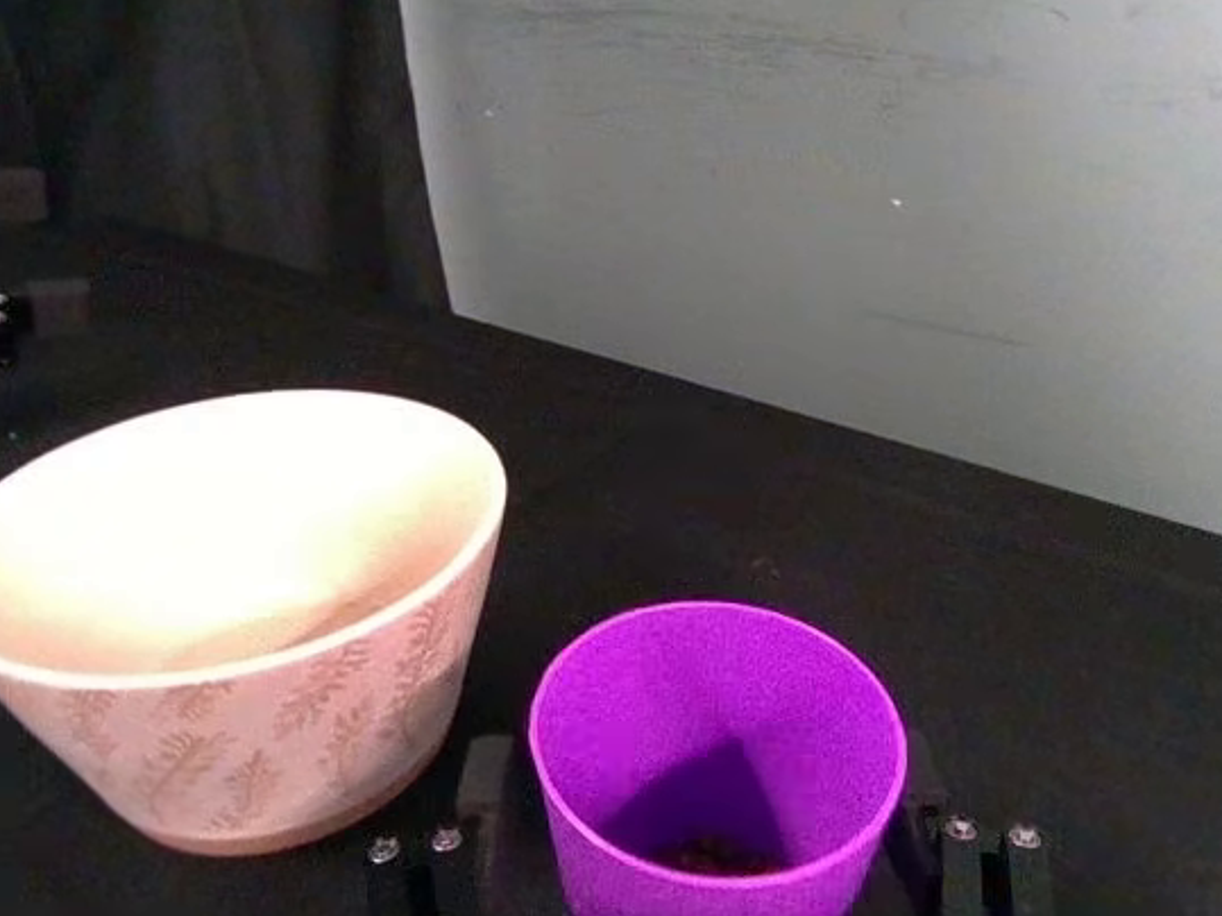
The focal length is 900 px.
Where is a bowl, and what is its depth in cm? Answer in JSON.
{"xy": [230, 570], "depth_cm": 28.0}
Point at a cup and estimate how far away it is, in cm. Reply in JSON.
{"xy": [715, 758], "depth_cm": 16.4}
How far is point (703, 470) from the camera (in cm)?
39.4
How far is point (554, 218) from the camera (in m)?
0.86
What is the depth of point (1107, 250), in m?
0.61
